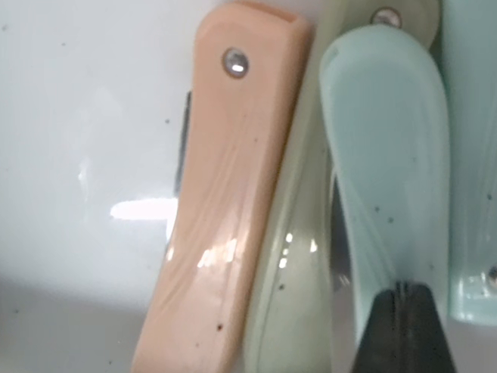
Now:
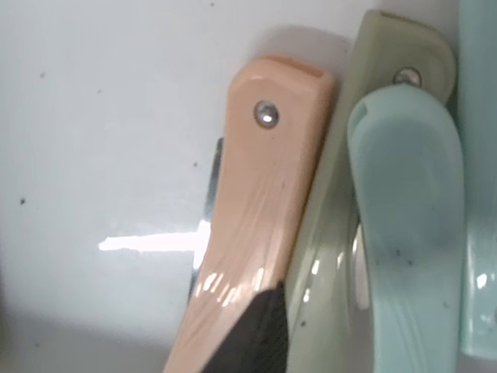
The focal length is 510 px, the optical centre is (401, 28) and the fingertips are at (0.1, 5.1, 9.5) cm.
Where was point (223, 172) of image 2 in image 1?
[192, 127]
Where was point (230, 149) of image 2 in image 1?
[198, 102]
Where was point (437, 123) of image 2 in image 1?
[416, 66]
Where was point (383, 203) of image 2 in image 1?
[358, 155]
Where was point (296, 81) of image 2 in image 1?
[266, 26]
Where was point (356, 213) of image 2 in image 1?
[332, 167]
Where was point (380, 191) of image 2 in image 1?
[354, 142]
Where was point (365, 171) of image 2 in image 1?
[338, 120]
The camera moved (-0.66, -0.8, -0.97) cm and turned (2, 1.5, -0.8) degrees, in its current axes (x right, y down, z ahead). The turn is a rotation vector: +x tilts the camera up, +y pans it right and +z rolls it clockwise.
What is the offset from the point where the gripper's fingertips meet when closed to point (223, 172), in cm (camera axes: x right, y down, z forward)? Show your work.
Same point in image 1: (192, 127)
Lens distortion: small
Without the rotation = (192, 127) rotated by (-2, -1.5, 0.8) degrees = (173, 144)
Parallax in x = 173 - 223 = -50 px
Pixels from centre = 173 - 401 = -228 px
Depth = (focal length · move right - pixels from centre · move ahead) / parallax = (510 · (-0.66) - (-228) · (-0.97)) / (-50) = (-336.6 - 221.16) / (-50) = -557.76 / (-50) = 11.2 cm
Right of the camera ≈ -3.9 cm
Down from the camera ≈ 3.0 cm
From the fingertips = (right, down, depth) - fingertips = (-3.9, 3.0, 11.2) - (0.1, 5.1, 9.5) = (-4.0, -2.1, 1.7) cm
If I closed now, would that point be between the fingertips? no
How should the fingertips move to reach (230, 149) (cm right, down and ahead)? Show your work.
Same point in image 1: (198, 102)
Lens distortion: small
Without the rotation = (198, 102) rotated by (-2, -1.5, 0.8) degrees = (180, 118)
Parallax in x = 180 - 230 = -50 px
Pixels from centre = 180 - 401 = -221 px
Depth = (focal length · move right - pixels from centre · move ahead) / parallax = (510 · (-0.66) - (-221) · (-0.97)) / (-50) = (-336.6 - 214.37) / (-50) = -550.97 / (-50) = 11.0 cm
Right of the camera ≈ -3.7 cm
Down from the camera ≈ 2.4 cm
From the fingertips = (right, down, depth) - fingertips = (-3.7, 2.4, 11.0) - (0.1, 5.1, 9.5) = (-3.8, -2.7, 1.5) cm
If I closed now, would that point be between the fingertips? no
